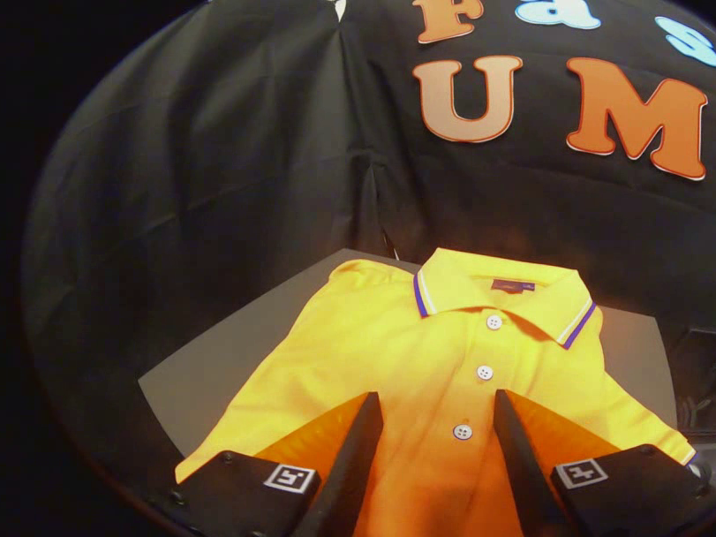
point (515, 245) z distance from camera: 73.2 cm
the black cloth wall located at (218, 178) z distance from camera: 62.0 cm
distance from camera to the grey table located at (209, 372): 25.7 cm
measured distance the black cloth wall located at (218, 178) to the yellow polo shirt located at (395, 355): 66.7 cm
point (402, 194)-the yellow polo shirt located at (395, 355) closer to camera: The yellow polo shirt located at (395, 355)
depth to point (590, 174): 48.0 cm
